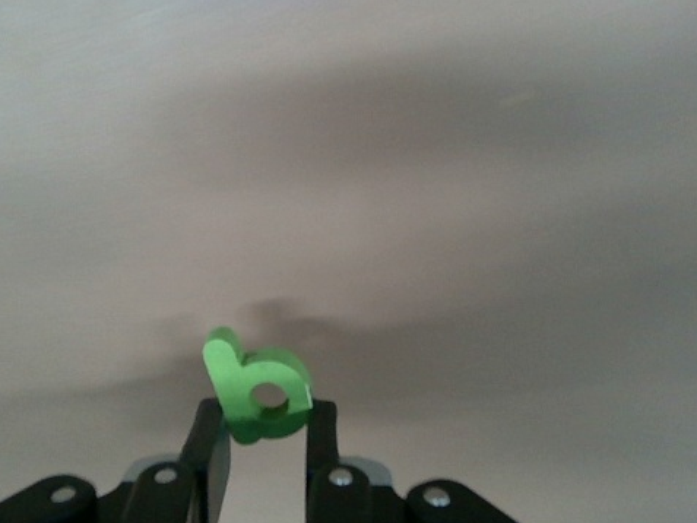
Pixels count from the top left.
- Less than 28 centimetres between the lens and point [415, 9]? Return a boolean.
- true
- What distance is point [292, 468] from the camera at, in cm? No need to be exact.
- Close to 20 centimetres.
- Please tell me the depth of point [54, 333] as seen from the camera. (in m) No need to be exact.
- Somewhere near 0.17 metres.
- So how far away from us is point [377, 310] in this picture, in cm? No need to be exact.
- Its depth is about 18 centimetres.
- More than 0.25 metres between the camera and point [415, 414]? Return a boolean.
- false
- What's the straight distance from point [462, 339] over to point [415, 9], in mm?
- It comes to 100 millimetres.
